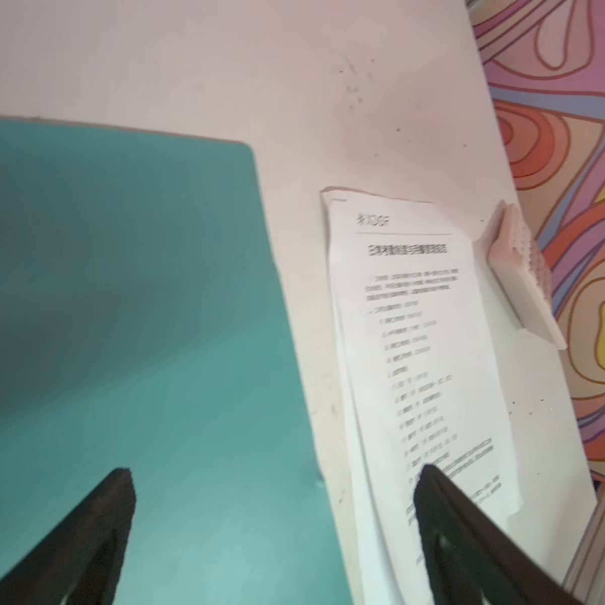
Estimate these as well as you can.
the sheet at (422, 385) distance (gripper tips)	23.9 cm.
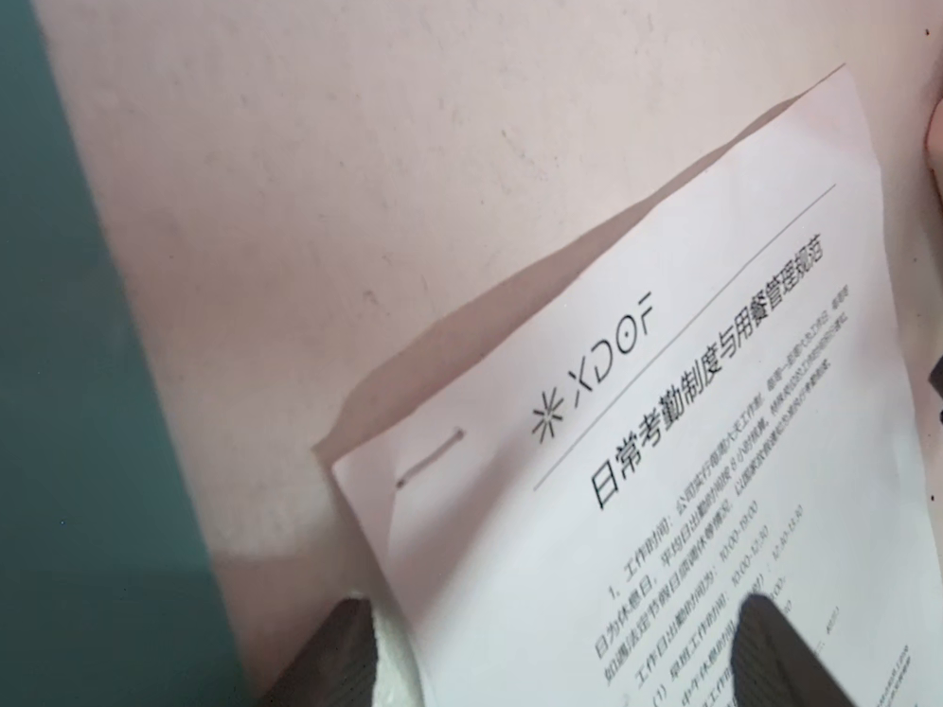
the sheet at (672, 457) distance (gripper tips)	6.8 cm.
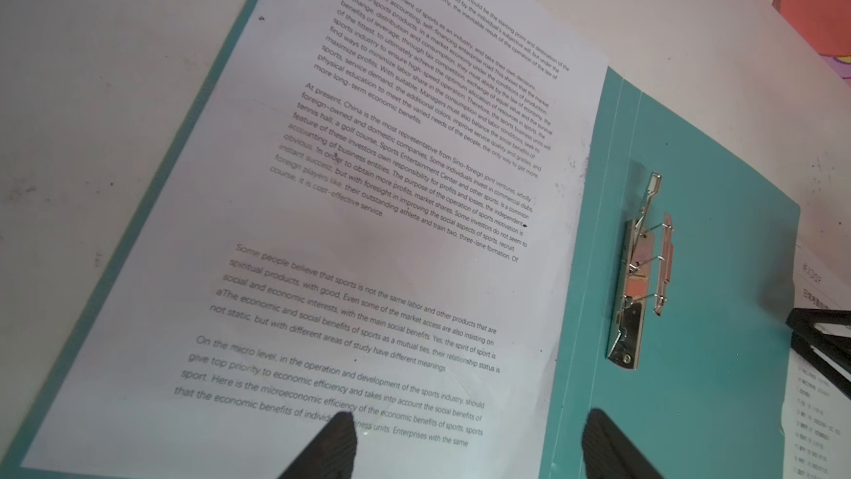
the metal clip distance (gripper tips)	20.8 cm.
